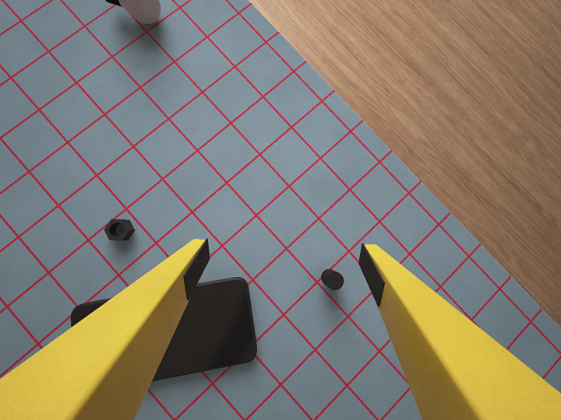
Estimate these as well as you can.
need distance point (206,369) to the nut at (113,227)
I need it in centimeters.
roughly 15.3 centimeters
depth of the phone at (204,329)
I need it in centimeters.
roughly 22.1 centimeters
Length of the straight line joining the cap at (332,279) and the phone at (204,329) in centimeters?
roughly 12.2 centimeters
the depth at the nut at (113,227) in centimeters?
roughly 22.9 centimeters
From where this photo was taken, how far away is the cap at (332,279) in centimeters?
roughly 22.0 centimeters
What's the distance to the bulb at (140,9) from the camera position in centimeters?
roughly 23.5 centimeters
